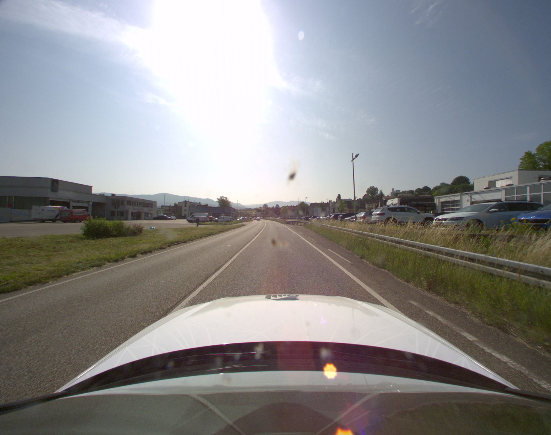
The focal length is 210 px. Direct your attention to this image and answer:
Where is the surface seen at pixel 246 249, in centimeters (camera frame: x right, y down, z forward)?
(-165, 161, 1029)

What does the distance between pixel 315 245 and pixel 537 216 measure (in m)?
8.22

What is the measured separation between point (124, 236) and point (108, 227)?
46.2 inches

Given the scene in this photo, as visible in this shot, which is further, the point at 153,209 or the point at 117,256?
the point at 153,209

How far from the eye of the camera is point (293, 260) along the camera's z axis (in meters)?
7.39

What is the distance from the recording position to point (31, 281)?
199 inches

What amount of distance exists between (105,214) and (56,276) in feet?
215

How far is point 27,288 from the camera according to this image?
483cm

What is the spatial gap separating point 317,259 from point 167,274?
4.87 metres

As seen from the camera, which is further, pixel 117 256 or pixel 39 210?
pixel 39 210

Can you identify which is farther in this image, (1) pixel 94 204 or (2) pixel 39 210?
(1) pixel 94 204

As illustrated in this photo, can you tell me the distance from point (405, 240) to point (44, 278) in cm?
1000

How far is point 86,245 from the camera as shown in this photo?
10.5m

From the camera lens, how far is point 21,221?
36545 millimetres

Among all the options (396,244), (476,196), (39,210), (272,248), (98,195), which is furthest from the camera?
(98,195)

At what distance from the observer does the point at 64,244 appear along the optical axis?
10528 mm

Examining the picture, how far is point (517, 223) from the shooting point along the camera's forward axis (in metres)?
7.56

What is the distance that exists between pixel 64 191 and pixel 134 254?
179ft

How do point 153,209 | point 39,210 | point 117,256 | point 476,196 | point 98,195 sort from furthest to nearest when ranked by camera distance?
point 153,209, point 98,195, point 39,210, point 476,196, point 117,256

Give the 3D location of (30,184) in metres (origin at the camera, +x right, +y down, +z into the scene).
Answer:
(-49.06, -6.08, 40.56)

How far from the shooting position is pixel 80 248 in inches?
392

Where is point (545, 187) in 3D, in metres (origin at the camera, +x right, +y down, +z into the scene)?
(32.88, -3.55, 25.49)

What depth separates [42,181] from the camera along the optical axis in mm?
40789
